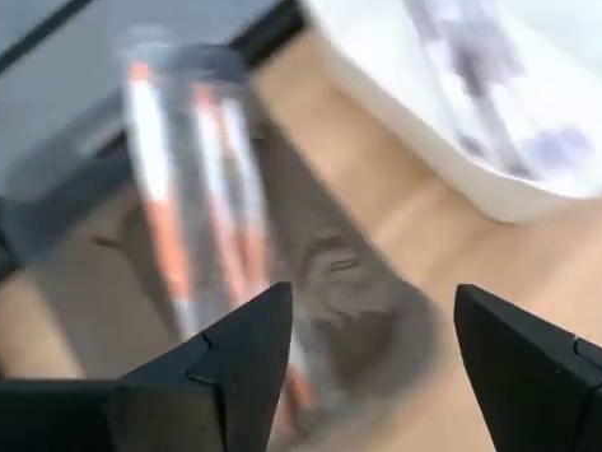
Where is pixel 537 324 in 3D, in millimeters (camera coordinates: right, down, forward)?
(46, 19, 77)

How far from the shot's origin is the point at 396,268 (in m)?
0.251

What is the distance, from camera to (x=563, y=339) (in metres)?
0.070

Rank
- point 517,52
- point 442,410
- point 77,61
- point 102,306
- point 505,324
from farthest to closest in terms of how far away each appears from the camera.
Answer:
1. point 77,61
2. point 102,306
3. point 517,52
4. point 442,410
5. point 505,324

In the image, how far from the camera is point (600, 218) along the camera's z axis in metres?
0.237

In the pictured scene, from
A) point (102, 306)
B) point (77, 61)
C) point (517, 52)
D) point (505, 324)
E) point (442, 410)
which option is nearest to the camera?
point (505, 324)

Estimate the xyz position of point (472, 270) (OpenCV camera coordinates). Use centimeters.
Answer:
(10.5, 2.7, 24.3)

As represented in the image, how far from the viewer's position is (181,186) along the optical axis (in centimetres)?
21.2

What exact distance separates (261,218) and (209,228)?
0.028 meters

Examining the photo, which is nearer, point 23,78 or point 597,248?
point 597,248

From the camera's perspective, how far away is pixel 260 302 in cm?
9.1

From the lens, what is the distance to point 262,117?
29.2 centimetres

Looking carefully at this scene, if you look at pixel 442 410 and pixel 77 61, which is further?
pixel 77 61

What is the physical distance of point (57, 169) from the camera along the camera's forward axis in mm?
261

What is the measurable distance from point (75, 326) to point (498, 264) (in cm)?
26.9

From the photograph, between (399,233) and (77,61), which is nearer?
(399,233)

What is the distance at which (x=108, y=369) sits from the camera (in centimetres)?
26.4

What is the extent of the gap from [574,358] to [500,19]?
0.281 m

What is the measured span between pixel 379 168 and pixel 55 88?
137.0cm

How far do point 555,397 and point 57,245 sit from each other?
306 mm

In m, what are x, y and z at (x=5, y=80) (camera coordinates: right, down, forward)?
(-0.910, -0.449, 1.347)

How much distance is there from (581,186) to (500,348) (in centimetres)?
19.8

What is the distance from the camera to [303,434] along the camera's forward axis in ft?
0.770
